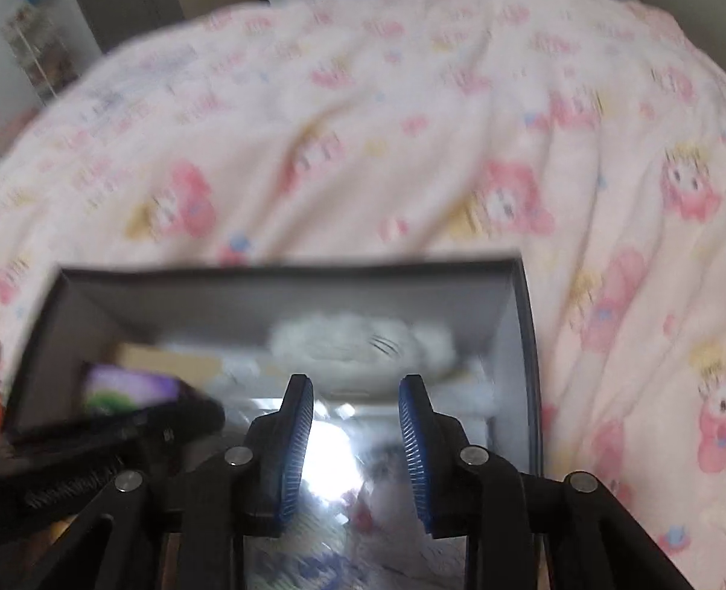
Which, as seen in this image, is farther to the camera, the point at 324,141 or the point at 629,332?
the point at 324,141

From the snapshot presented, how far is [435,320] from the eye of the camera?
0.197 m

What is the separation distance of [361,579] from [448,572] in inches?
1.67

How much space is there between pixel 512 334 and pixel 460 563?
0.366 ft

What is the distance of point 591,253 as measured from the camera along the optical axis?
0.811 ft

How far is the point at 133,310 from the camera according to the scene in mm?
224

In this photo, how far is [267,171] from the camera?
0.311 m

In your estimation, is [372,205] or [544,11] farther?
[544,11]

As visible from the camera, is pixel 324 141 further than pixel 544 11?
No

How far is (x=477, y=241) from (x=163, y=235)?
0.267 meters

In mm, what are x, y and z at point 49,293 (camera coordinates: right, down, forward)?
(-219, 0, 192)

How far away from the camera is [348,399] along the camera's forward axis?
0.197 metres

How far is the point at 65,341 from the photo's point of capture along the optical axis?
20.5cm

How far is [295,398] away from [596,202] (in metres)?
0.293

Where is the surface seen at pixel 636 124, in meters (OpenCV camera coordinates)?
(0.286, -0.174, 0.279)

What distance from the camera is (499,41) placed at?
0.438 meters

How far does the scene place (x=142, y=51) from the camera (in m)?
0.770

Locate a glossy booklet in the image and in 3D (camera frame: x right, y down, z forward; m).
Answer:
[355, 539], at (-0.003, 0.120, 0.155)
